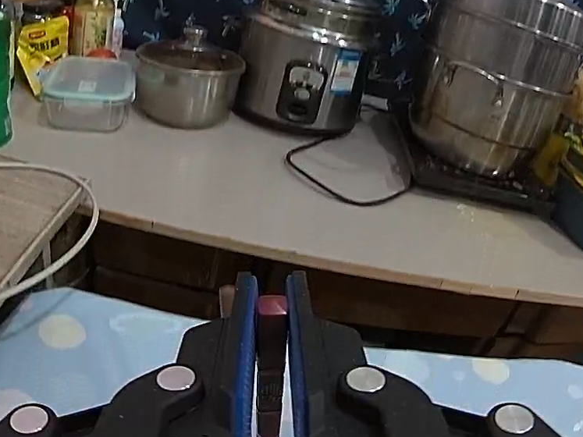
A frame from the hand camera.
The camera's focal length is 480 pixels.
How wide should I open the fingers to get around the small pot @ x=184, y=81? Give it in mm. 172 mm.
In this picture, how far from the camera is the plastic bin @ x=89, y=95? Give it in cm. 68.0 cm.
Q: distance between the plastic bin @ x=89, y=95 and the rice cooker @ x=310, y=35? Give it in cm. 36.1 cm.
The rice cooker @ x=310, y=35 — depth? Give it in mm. 760 mm.
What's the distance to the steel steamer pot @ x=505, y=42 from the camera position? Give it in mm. 647 mm.
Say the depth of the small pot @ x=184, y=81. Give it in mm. 753 mm.
